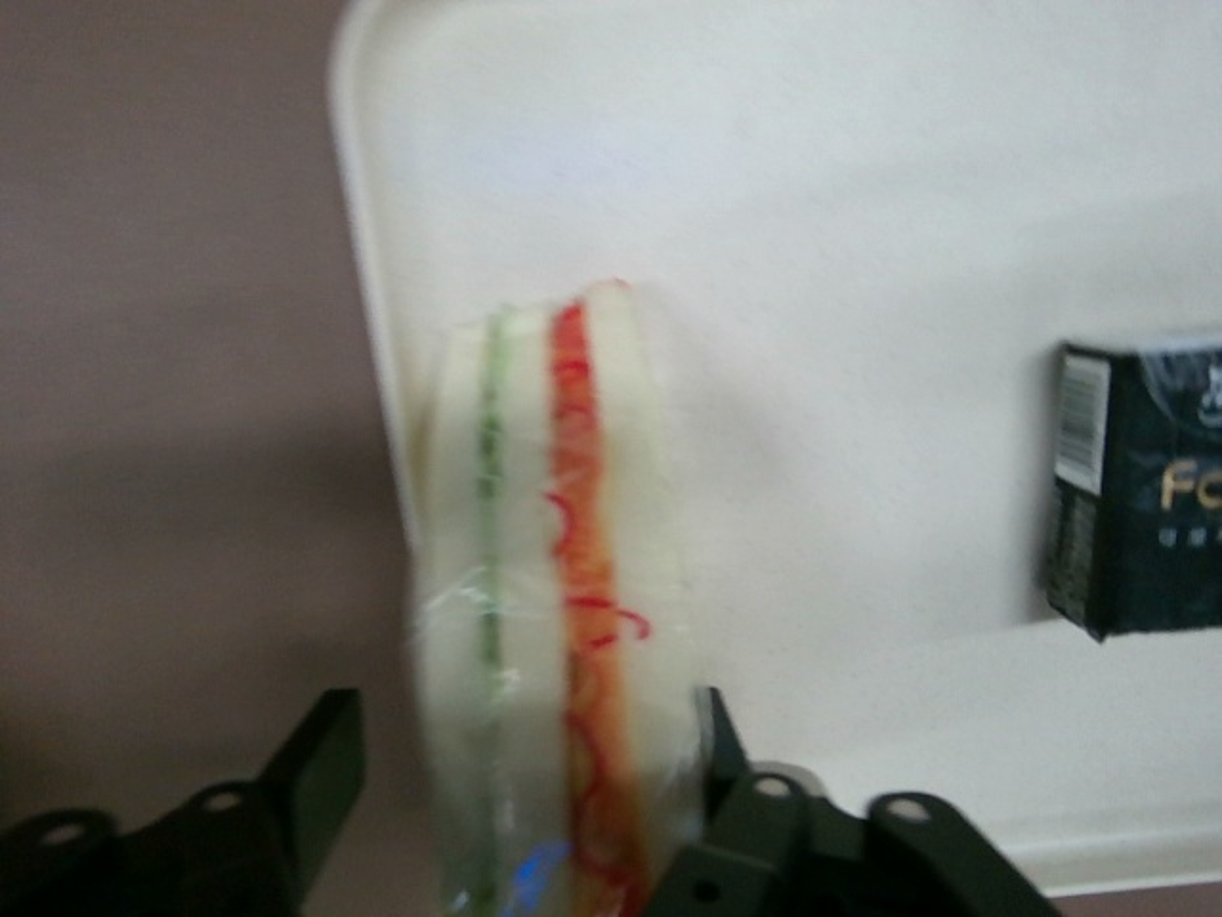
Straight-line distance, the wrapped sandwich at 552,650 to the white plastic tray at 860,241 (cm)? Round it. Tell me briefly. 13 cm
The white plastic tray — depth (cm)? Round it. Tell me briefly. Close to 19 cm.
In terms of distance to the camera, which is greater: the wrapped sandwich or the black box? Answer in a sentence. That's the black box.
